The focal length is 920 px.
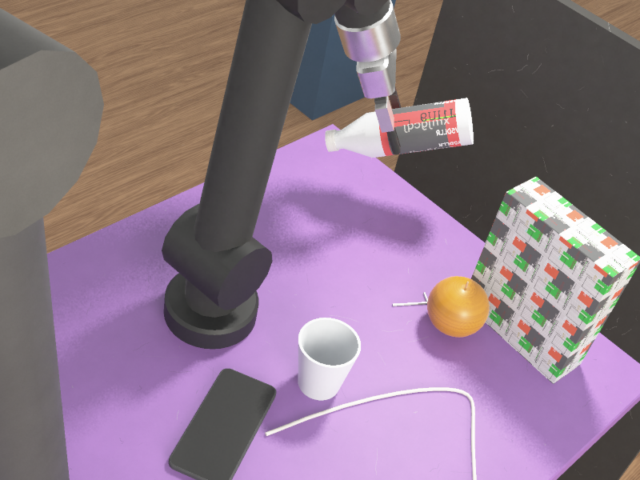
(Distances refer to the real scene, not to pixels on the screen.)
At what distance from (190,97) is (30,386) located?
233.4 cm

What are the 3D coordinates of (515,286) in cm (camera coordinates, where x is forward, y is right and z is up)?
(115.1, 24.5, -5.9)

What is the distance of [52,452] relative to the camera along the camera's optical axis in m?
0.604

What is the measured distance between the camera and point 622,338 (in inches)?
59.67

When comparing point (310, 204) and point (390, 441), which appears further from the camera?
point (310, 204)

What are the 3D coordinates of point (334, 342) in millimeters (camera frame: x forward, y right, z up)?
(1094, 18, -122)

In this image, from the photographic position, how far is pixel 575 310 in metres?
1.087

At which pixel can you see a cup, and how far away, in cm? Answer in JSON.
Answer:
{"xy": [326, 350], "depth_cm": 110.3}

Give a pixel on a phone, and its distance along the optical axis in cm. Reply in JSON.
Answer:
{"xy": [222, 427], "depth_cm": 102.9}

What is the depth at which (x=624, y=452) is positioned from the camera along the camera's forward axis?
1.615 m

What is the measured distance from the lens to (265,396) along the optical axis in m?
1.069

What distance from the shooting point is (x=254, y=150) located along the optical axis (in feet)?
3.123

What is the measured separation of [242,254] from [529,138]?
65.4 centimetres

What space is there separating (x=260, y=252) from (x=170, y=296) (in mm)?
143

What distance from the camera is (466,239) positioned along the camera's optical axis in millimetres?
1332

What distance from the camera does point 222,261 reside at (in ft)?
3.370

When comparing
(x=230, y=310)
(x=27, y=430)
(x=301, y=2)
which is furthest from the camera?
(x=230, y=310)

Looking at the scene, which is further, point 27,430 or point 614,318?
point 614,318

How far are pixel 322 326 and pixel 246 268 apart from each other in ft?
0.380

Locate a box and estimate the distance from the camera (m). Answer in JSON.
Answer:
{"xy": [550, 278], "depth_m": 1.099}
